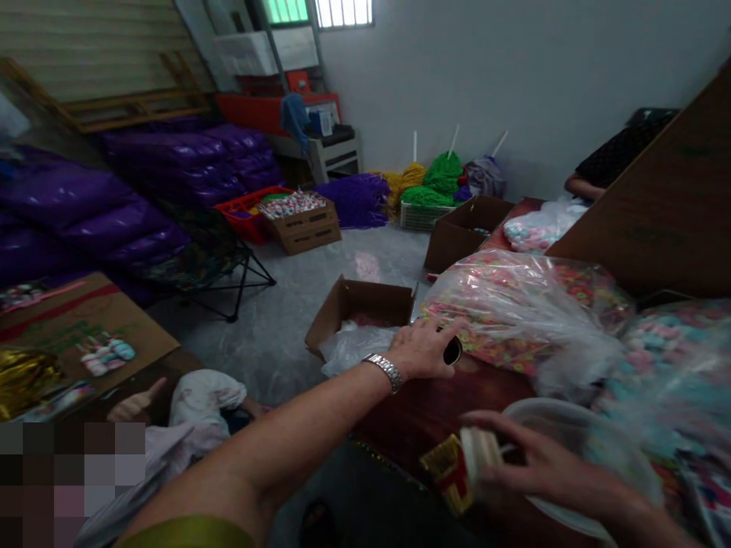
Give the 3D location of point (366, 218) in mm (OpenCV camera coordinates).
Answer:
(9, -576, 1900)

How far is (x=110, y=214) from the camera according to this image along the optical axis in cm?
109.8

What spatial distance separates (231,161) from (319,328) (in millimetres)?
1677

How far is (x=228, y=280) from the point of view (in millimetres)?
1540

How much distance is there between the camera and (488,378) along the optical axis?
0.45 metres

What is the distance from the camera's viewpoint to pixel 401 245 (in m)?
1.79

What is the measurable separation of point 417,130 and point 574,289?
1.81m

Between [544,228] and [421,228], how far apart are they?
1225 mm

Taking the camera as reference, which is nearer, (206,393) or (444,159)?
(206,393)

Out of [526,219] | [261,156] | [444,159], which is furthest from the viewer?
[261,156]

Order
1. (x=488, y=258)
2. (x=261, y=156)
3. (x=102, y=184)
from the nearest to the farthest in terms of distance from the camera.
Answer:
(x=488, y=258) → (x=102, y=184) → (x=261, y=156)

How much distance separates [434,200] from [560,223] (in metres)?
1.05

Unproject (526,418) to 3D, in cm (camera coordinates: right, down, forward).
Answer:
(26.9, 32.0, 39.4)

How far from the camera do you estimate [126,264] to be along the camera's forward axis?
1.17 metres

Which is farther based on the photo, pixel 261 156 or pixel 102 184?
pixel 261 156

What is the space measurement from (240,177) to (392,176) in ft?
3.86

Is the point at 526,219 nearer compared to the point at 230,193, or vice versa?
the point at 526,219

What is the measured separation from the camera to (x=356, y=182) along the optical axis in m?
1.92

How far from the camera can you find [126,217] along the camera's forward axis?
1.10 meters

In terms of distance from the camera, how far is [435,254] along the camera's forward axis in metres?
1.41

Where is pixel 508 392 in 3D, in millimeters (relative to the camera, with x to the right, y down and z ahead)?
(254, 281, 422)

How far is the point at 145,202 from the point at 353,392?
145.4cm

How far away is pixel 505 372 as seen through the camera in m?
0.45
